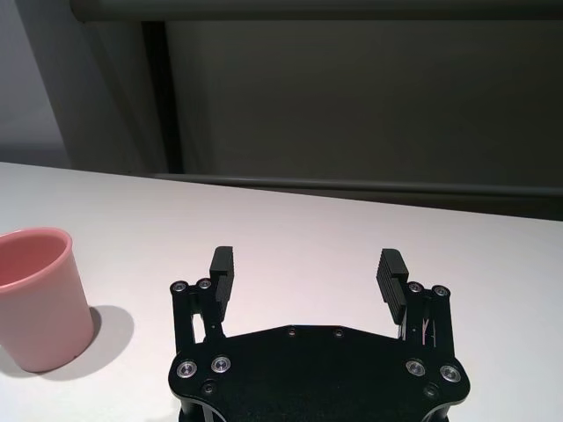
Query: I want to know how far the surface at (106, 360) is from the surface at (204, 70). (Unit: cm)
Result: 76.9 centimeters
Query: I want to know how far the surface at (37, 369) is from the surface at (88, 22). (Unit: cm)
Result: 66.0 centimeters
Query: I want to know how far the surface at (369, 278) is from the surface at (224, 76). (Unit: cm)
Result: 70.5 centimeters
